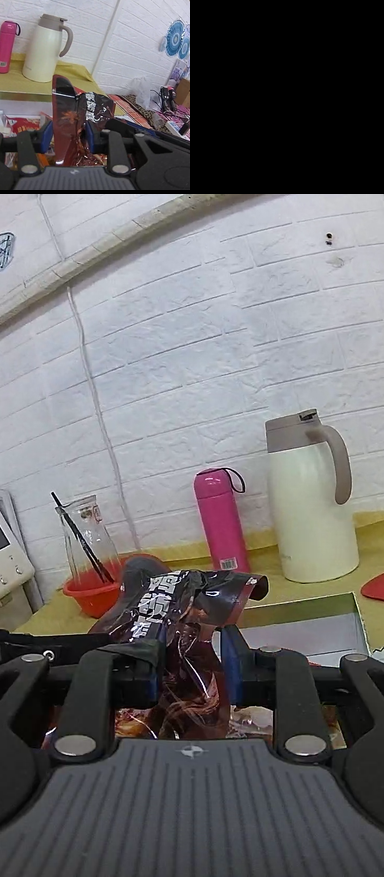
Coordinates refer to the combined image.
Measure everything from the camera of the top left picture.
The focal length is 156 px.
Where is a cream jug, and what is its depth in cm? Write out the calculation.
Location: (45, 49)
Edge pixels: (33, 81), (61, 17)
Size in pixels = sqrt((61 - 33)**2 + (81 - 17)**2) = 70 px
Physical size ~ 26.3 cm
Depth = focal length * physical size / size in pixels = 156 * 26.3 / 70 = 58.6 cm
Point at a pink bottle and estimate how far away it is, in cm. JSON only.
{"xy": [5, 47], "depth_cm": 51.9}
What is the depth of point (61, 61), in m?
0.73
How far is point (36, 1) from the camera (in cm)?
54.9
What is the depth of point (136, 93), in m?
0.99
